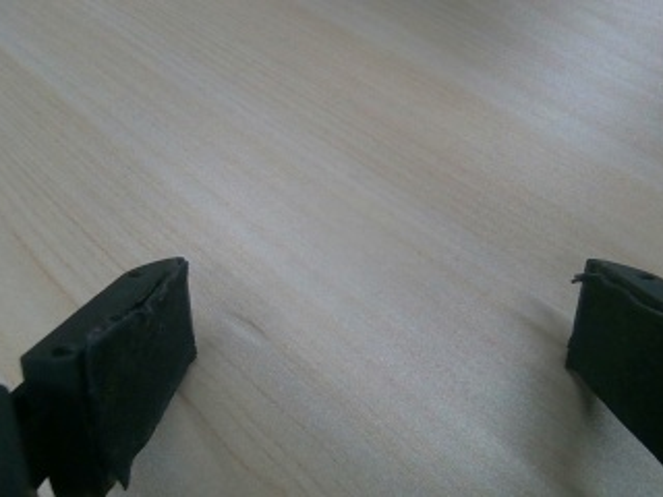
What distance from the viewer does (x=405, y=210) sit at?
4.69 inches

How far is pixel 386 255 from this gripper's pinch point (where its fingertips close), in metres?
0.006

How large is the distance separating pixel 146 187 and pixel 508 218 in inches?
3.85

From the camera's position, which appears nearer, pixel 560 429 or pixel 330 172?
pixel 560 429

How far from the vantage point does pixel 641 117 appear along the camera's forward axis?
0.437 ft

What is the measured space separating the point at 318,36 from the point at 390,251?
84 mm

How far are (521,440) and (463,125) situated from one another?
86mm

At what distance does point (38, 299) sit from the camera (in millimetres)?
109

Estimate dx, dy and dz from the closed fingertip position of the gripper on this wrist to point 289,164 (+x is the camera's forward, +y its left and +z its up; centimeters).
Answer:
(1.4, 2.3, 3.0)

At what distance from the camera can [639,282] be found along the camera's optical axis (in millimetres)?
72

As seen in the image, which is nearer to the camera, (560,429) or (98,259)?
(560,429)

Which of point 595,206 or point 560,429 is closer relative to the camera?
point 560,429

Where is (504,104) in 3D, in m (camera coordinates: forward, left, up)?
(0.136, -0.053, 0.044)

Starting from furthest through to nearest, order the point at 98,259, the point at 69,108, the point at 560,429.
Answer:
the point at 69,108, the point at 98,259, the point at 560,429

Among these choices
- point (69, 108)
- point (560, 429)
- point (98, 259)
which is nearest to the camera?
point (560, 429)

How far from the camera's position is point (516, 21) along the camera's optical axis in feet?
0.51

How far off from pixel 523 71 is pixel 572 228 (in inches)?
2.31

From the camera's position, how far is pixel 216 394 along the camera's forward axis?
98 millimetres

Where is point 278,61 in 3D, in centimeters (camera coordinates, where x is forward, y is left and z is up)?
(14.7, 1.7, 6.1)

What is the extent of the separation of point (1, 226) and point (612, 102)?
17.8 cm

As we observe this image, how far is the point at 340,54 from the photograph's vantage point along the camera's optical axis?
0.484 ft

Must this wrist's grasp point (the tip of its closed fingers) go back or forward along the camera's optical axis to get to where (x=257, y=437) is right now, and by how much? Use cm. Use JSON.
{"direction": "back", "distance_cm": 1.8}

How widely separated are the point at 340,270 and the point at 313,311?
12 mm

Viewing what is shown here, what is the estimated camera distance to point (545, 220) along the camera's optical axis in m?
0.12

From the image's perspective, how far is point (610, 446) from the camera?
92 mm

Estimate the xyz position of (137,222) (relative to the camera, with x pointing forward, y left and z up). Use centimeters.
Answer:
(11.9, 5.1, 0.7)

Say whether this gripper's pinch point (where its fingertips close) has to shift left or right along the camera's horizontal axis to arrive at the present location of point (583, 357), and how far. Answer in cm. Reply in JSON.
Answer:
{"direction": "right", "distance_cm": 4.0}
